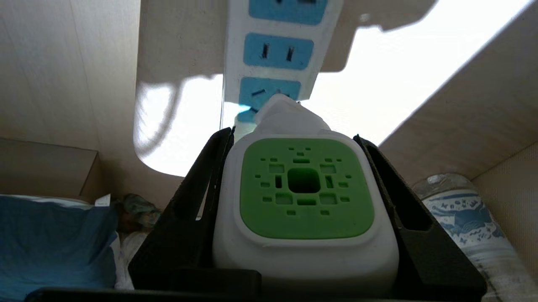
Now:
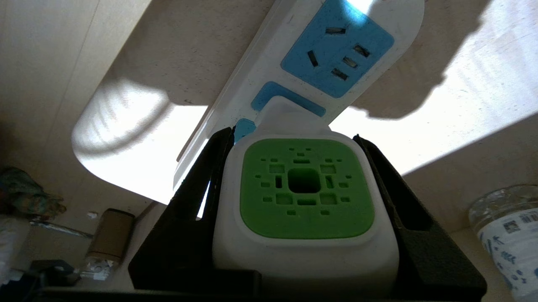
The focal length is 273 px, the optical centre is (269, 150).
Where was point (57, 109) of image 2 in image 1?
hidden
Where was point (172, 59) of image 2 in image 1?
[169, 52]
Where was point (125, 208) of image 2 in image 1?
hidden
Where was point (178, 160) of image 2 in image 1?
hidden
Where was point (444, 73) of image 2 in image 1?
out of view
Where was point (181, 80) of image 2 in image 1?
[183, 67]
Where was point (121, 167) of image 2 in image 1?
[174, 157]
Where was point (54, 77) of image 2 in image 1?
[131, 112]
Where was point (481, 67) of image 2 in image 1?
out of view
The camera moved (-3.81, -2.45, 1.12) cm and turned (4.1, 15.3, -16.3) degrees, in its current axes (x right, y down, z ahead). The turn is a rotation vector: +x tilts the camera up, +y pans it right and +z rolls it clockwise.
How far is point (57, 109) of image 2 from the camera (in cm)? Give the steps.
Match in image 1: hidden, so can't triangulate
Depth ≈ 110.0 cm
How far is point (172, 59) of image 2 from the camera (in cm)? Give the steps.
Match in image 1: (169, 52)
Lens distortion: small
Without the rotation = (169, 52) rotated by (-4.1, -15.3, 16.3) degrees = (115, 25)
Parallax in x = 115 − 172 = -57 px
Pixels from centre = 115 − 269 = -154 px
Depth = (focal length × move right − pixels from centre × move ahead) / parallax = (273 × (-3.81) − (-154) × 1.12) / (-57) = (-1040.13 − (-172.48)) / (-57) = -867.65 / (-57) = 15.2 cm
